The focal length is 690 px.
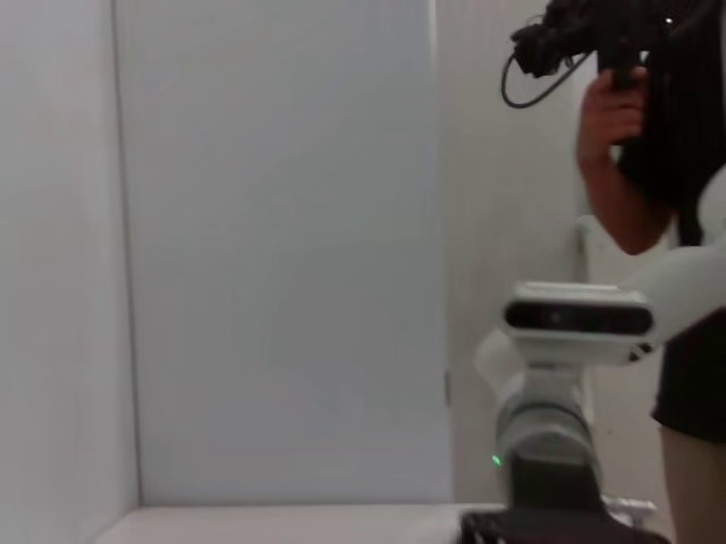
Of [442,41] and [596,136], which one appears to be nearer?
[596,136]

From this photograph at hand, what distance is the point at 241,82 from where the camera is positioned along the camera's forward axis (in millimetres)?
804

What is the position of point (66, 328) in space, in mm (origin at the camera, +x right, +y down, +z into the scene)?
(-294, 54, 709)

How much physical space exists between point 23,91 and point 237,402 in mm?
410

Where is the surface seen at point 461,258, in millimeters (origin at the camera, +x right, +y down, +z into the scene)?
(220, -34, 1441)

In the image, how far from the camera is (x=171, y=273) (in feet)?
2.72

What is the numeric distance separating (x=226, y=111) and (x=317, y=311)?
0.841 feet

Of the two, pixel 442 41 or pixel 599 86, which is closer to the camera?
pixel 599 86

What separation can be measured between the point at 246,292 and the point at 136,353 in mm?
152

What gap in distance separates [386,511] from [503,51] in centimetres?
102.4

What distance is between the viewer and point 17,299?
637 mm

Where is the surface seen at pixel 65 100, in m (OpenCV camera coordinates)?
(-0.301, -0.182, 0.724)

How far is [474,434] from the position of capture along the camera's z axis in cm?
144.3

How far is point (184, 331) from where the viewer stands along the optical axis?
0.83 metres

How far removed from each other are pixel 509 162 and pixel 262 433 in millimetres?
876

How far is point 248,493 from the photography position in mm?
840

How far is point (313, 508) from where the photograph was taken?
2.695ft

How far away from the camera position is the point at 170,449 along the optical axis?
2.765ft

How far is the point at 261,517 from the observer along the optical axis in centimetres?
79.9

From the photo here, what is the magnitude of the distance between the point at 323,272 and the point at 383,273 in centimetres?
7.1
